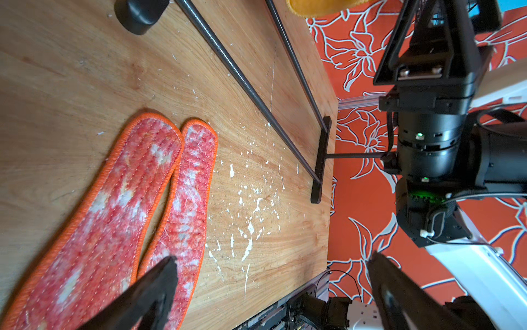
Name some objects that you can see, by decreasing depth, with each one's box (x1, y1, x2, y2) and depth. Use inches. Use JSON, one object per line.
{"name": "black metal rack", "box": [175, 0, 385, 204], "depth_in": 24.4}
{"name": "red insole", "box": [139, 120, 218, 329], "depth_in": 8.6}
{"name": "red insole", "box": [1, 113, 184, 329], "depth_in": 6.1}

